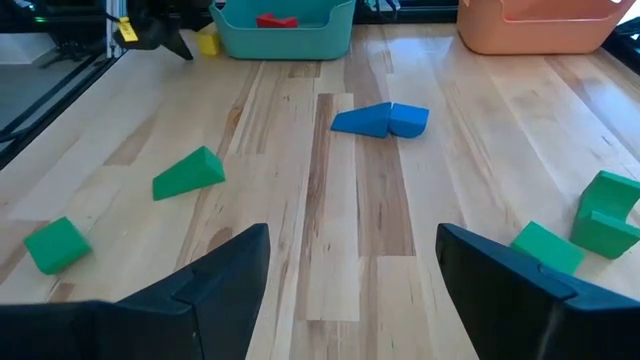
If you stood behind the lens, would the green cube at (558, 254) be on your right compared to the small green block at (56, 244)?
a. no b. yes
b
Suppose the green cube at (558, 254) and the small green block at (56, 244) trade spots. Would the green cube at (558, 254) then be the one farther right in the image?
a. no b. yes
a
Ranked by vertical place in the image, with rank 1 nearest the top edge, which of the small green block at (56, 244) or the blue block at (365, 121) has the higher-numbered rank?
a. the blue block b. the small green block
b
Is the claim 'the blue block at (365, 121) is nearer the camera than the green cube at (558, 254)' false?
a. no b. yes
b
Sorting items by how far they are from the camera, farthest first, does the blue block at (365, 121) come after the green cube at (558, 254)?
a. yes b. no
b
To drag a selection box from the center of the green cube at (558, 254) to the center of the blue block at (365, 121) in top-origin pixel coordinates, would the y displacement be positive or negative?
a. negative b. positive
a
